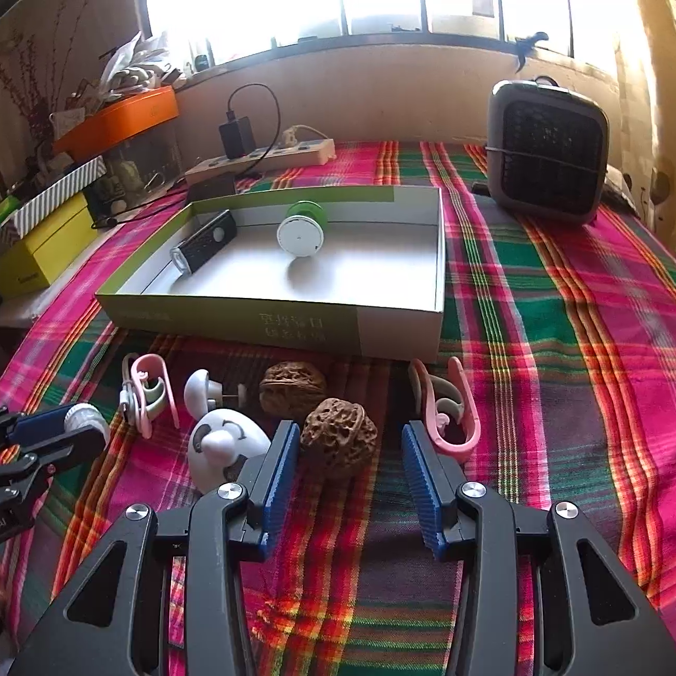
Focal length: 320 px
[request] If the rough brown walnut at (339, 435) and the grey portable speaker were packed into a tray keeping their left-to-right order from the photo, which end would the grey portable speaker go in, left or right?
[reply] right
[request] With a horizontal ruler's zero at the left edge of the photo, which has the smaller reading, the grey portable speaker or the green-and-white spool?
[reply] the green-and-white spool
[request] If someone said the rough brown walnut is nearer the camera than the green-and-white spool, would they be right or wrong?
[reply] right
